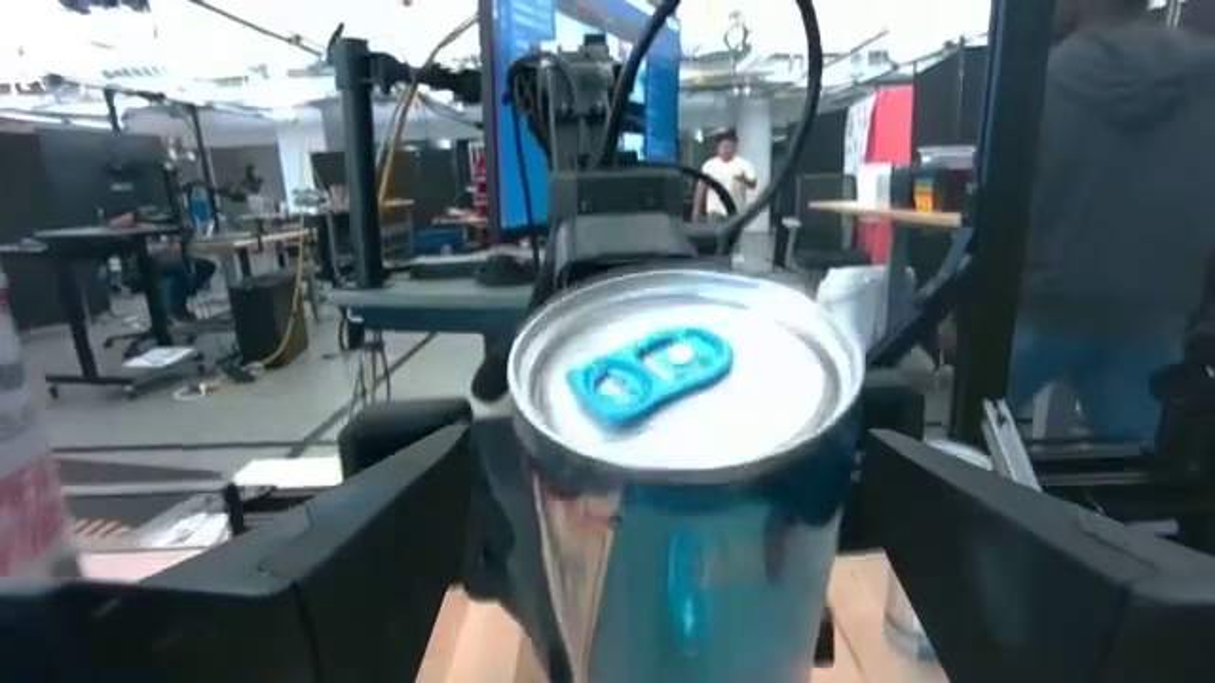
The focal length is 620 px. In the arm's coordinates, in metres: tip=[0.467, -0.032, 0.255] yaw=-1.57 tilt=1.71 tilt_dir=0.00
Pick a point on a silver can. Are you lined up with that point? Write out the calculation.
Silver can: at (680, 401)
Going straight down, the gripper lands at: (669, 454)
Gap right in the image ≈ 0.001 m
Gap up in the image ≈ -0.008 m (as if seen from straight overhead; perspective puts the point's pixel above the landing spot)
Image right, in the arm's axes = (cos(yaw), sin(yaw)) = (cos(-1.57), sin(-1.57)) = (0.001, -1.000)
Image up, in the arm's axes = (-sin(yaw), cos(yaw)) = (1.000, 0.001)
Move = gap right · image right + gap up · image up = 0.001 · (0.001, -1.000) + (-0.008) · (1.000, 0.001) = (-0.008, -0.001) m
Target = tip + move = (0.467, -0.032) + (-0.008, -0.001) = (0.459, -0.033) m
Length of the move = √((-0.008)² + (-0.001)²) = 0.008 m
Lined up (within 0.02 m)? 0.008 < 0.02, so yes
